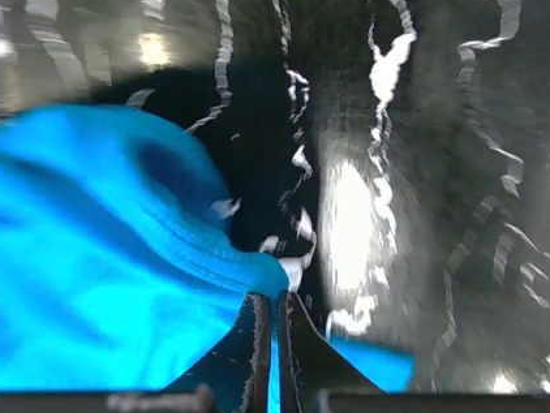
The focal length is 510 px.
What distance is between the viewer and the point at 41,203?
216mm

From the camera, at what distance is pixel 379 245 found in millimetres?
247

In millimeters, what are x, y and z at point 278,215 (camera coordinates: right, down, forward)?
(2, 5, 248)

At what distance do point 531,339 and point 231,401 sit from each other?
23.4cm

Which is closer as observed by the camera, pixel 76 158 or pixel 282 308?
pixel 282 308

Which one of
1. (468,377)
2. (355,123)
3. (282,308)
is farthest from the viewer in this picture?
(468,377)

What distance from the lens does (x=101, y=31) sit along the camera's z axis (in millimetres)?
225

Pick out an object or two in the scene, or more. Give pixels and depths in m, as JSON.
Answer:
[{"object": "turquoise t-shirt", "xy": [16, 244], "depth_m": 0.232}]

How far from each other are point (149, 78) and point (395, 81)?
0.352 feet

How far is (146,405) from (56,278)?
0.22 meters

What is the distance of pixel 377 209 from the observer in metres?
0.24

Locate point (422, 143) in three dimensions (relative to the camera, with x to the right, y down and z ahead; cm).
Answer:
(6.5, -2.7, 22.5)

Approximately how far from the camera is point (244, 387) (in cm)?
7.9

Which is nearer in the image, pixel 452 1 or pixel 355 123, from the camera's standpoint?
pixel 452 1

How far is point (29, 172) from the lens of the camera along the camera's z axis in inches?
8.62

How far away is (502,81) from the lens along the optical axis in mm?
210

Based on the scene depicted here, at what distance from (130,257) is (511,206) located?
0.17 meters

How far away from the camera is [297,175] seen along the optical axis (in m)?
0.24
